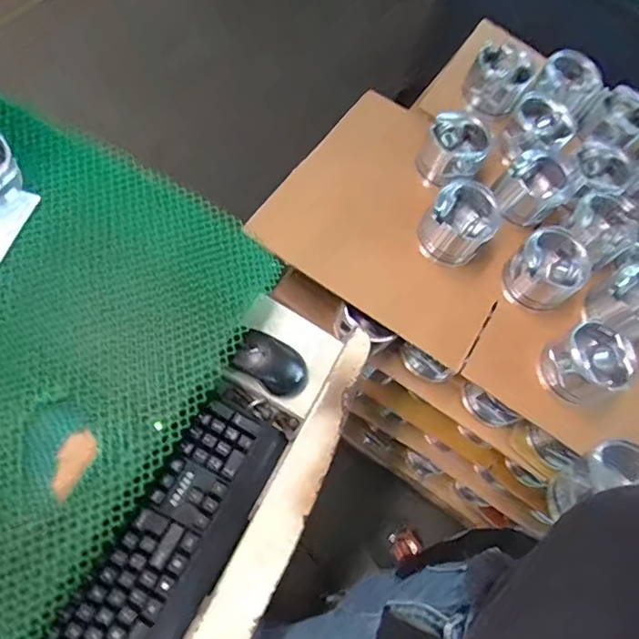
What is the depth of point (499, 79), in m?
0.985
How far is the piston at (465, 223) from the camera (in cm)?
89.2
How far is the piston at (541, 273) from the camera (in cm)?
87.8
